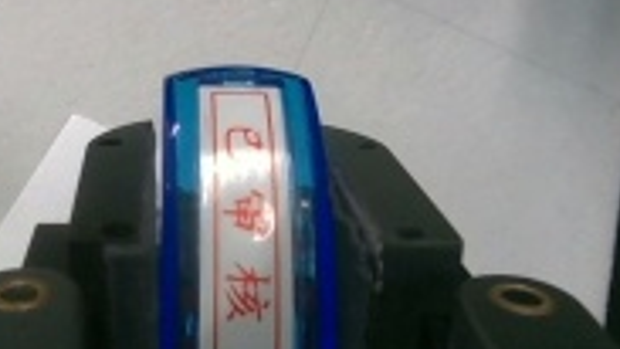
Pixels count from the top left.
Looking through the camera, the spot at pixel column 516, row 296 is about 8.4 centimeters away.
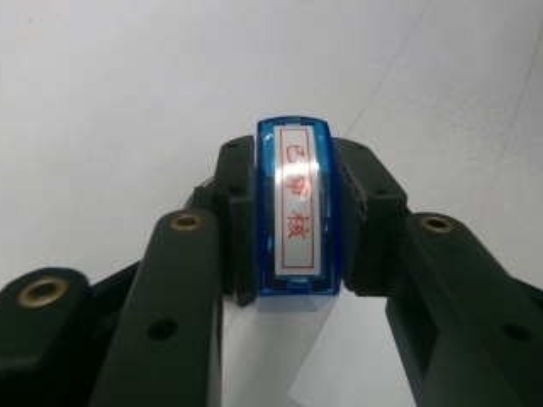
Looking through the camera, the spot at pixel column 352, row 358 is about 16.6 centimeters away.
